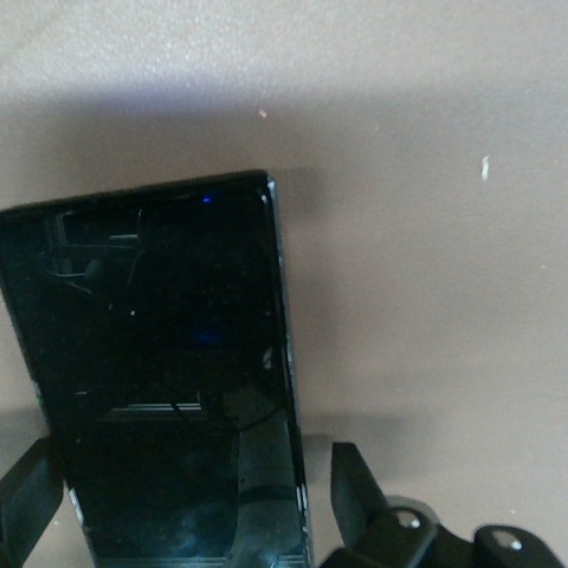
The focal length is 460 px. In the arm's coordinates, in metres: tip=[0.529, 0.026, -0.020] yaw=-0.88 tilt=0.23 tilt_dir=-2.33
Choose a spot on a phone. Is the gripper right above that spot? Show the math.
Phone: at (146, 295)
Where the gripper would land: (201, 452)
Gap right in the image ≈ -0.010 m
Gap up in the image ≈ 0.072 m
Image right, in the arm's axes = (cos(yaw), sin(yaw)) = (cos(-0.88), sin(-0.88)) = (0.637, -0.771)
Image up, in the arm's axes = (-sin(yaw), cos(yaw)) = (0.771, 0.637)
Move = gap right × image right + gap up × image up = -0.010 × (0.637, -0.771) + 0.072 × (0.771, 0.637) = (0.049, 0.054) m
Goal = tip + move = (0.529, 0.026) + (0.049, 0.054) = (0.578, 0.080) m
Distance to move = √(0.049² + 0.054²) = 0.073 m
Lined up (within 0.02 m)? 0.073 ≥ 0.02, so no
